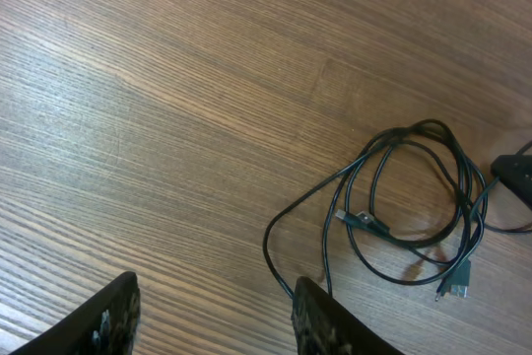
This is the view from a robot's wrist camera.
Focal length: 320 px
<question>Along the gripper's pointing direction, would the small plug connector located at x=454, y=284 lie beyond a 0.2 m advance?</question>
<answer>no</answer>
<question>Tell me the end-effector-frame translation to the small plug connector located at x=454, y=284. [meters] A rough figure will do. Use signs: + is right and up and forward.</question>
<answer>[0.23, -0.16, 0.16]</answer>
